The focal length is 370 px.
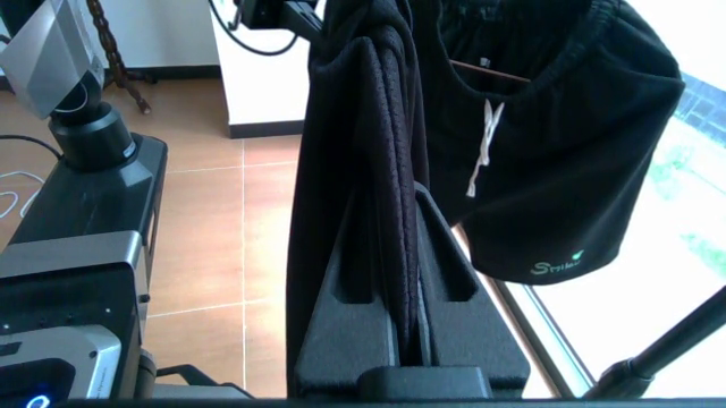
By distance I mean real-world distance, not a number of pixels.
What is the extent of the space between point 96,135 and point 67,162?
67 millimetres

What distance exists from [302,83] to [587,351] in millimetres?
1614

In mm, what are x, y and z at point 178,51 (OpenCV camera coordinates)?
(-1099, -929, 2183)

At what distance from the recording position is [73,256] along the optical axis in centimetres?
40.9

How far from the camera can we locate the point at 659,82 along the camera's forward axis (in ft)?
1.404

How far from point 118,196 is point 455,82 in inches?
18.31

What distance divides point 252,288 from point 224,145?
2.934 feet

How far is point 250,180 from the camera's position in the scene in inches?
65.40

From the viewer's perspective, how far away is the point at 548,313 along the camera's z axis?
1.191 meters

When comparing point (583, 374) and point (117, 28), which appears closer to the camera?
point (583, 374)

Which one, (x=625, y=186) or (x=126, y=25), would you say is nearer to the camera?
(x=625, y=186)

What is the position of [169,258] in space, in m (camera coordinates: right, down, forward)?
(-0.706, 0.198, 1.341)

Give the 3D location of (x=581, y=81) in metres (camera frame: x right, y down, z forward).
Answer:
(0.278, -0.157, 0.455)

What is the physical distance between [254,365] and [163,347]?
291mm

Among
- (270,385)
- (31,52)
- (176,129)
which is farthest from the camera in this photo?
(176,129)

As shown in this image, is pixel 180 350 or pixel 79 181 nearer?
pixel 79 181

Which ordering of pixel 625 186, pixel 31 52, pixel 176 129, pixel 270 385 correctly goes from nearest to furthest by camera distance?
1. pixel 31 52
2. pixel 625 186
3. pixel 270 385
4. pixel 176 129

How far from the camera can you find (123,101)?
2.155 metres

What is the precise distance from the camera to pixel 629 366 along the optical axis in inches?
13.89

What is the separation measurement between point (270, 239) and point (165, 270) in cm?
38.5

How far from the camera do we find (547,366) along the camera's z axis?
1105 mm

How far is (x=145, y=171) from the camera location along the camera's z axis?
0.511 metres

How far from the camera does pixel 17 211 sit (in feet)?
4.734
